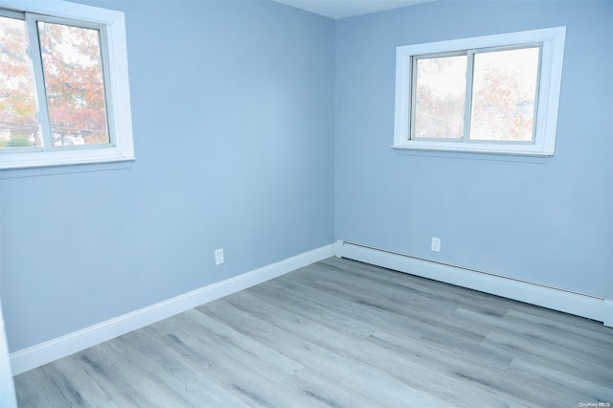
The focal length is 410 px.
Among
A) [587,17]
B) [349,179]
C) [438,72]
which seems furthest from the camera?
[349,179]

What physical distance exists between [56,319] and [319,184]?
8.36 ft

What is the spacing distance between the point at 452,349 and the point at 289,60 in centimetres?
270

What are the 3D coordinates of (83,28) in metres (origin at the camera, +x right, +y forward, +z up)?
(-1.36, 2.50, 1.08)

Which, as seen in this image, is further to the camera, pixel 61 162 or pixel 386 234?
pixel 386 234

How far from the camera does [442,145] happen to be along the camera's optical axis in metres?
3.54

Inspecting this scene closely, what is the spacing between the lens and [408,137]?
381cm

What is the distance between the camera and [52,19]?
2.36 metres

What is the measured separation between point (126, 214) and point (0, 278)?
770 mm

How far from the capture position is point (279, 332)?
2848 mm

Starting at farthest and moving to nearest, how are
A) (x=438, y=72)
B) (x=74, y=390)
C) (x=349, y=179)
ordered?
(x=349, y=179) → (x=438, y=72) → (x=74, y=390)

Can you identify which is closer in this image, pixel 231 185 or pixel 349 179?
pixel 231 185

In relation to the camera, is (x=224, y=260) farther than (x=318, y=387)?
Yes

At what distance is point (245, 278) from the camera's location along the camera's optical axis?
357 cm

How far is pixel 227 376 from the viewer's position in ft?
7.72

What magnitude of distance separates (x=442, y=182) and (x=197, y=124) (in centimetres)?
212

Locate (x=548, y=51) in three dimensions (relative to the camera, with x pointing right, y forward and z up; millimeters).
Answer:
(1731, 2926, 1093)

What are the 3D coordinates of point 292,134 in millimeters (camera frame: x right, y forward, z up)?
(-131, 3857, 655)

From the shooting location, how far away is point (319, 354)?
2.58 metres

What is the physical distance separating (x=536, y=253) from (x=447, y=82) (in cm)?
158

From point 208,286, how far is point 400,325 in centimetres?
153

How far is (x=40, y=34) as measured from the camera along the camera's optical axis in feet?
7.66

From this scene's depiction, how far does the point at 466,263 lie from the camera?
11.6 ft
